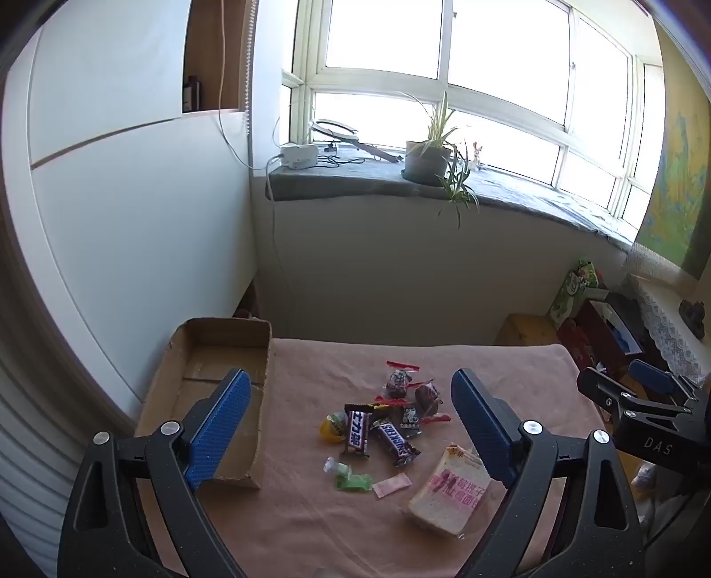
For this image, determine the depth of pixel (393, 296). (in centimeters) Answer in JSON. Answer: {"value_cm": 95.7}
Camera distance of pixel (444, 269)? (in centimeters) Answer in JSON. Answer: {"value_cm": 88.5}
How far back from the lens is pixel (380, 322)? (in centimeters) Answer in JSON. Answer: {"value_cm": 102.9}
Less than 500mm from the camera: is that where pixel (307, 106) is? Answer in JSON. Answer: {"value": false}
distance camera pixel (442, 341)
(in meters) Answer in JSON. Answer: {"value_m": 1.089}
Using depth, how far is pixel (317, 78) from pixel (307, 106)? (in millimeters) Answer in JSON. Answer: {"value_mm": 173}
